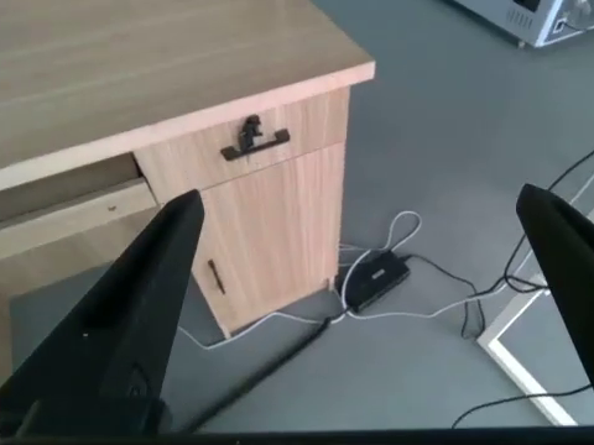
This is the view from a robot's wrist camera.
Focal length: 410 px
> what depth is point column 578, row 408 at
96.5 cm
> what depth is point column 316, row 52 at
61.3 cm
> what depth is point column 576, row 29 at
197.3 cm
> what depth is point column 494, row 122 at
156.7 cm
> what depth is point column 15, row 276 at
109.8 cm
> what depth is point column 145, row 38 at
62.5 cm
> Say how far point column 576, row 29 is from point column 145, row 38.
226.5 cm
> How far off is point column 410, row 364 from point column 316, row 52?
80.2 cm
